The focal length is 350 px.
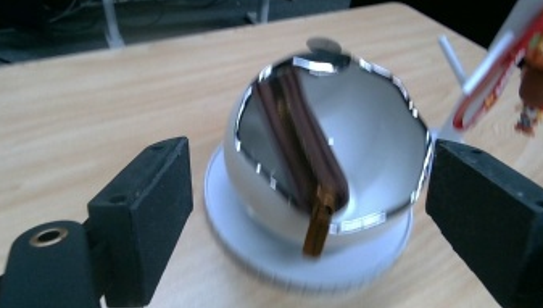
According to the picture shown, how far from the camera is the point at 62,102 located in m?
0.340

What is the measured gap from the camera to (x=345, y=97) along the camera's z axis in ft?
0.882

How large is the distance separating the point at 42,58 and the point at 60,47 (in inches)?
4.24

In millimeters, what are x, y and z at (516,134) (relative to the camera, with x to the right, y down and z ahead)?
(278, -22, 390)

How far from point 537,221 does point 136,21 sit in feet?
6.581

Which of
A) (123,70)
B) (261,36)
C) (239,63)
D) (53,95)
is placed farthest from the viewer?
(261,36)

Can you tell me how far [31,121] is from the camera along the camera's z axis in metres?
0.317

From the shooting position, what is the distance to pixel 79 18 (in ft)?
5.750

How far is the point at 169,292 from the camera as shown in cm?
22.9

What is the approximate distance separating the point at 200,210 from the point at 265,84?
0.382 ft

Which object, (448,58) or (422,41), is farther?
(422,41)

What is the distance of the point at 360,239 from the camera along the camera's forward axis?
210 millimetres

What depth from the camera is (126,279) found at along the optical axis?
0.229 ft

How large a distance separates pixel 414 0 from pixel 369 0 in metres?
0.222

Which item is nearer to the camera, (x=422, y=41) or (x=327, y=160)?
(x=327, y=160)

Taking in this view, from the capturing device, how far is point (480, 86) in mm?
246

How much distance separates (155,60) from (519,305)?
410 millimetres

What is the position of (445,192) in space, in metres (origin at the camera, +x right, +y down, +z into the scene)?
(0.046, 0.010, 0.092)

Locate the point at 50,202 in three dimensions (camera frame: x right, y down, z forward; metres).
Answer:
(-0.165, 0.036, 0.263)

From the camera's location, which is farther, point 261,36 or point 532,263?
point 261,36

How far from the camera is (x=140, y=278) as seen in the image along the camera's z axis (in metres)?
0.070

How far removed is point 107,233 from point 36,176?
261 mm

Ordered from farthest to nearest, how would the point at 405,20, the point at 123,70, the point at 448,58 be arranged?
the point at 405,20 → the point at 123,70 → the point at 448,58
